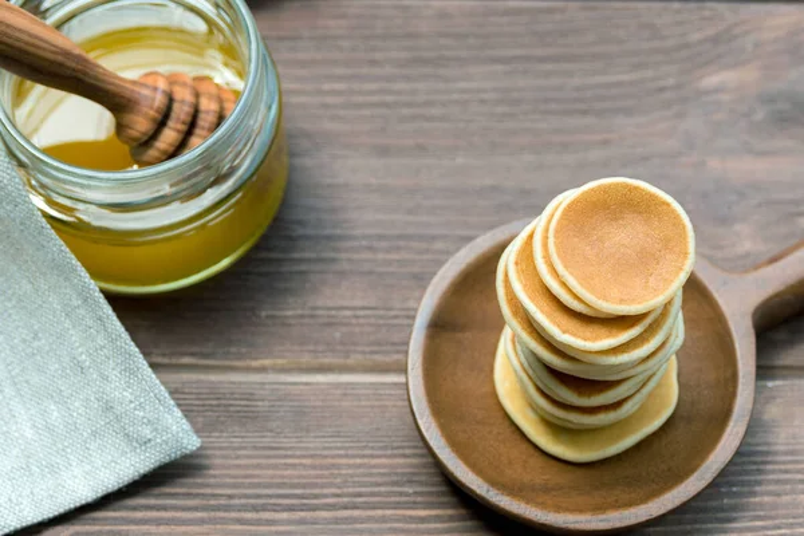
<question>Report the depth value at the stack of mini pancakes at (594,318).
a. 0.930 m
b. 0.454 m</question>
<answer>b.</answer>
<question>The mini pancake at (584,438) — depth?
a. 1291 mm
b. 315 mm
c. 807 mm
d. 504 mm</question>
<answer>d.</answer>
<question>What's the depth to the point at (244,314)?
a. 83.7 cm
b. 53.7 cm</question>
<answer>b.</answer>
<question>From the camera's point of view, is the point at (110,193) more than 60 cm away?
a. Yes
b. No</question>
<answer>b.</answer>
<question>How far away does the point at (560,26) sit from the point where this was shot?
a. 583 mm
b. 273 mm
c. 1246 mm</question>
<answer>a.</answer>
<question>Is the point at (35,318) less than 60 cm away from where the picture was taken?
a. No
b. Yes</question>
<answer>b.</answer>
